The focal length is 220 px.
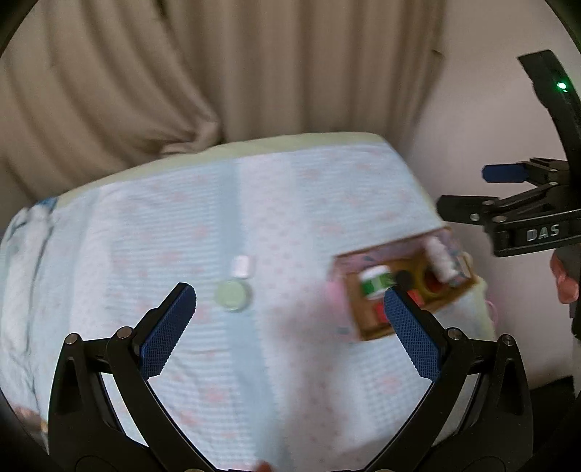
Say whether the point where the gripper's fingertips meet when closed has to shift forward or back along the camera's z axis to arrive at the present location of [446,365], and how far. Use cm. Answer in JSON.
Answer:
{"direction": "back", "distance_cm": 8.2}

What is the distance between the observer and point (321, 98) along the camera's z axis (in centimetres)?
72.4

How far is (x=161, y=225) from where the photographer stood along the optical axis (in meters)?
0.55

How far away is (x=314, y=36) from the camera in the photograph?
1.691 feet

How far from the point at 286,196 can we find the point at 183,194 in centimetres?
30.8

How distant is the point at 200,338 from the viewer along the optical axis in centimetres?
38.9

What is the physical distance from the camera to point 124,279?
0.45 metres

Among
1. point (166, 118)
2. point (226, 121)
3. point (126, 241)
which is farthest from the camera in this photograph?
point (226, 121)

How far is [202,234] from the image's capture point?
535 millimetres

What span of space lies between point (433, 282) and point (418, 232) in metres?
0.17

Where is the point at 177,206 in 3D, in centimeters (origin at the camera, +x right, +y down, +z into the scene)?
(-32.7, -5.8, 58.3)

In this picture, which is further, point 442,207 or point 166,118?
point 166,118

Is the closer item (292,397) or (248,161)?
(292,397)

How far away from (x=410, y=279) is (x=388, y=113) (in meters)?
0.68

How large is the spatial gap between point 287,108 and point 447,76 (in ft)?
2.01

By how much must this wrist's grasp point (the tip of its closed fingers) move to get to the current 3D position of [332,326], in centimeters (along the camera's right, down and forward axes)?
(8.5, 16.9, 28.5)

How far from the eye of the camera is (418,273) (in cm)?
43.2

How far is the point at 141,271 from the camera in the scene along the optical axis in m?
0.46

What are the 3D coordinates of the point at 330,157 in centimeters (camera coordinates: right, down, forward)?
(13.0, -22.4, 69.7)

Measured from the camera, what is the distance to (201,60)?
20.32 inches

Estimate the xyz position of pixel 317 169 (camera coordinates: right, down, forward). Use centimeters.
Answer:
(8.3, -17.5, 66.4)

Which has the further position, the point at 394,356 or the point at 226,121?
the point at 226,121

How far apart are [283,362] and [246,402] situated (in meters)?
0.11

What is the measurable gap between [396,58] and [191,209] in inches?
33.87

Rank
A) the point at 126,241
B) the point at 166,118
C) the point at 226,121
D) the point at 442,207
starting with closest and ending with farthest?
the point at 442,207, the point at 126,241, the point at 166,118, the point at 226,121

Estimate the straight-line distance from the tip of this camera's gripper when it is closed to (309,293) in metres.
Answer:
0.35

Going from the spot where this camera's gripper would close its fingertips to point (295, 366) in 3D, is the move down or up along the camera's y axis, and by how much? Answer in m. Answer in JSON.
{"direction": "down", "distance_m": 0.234}
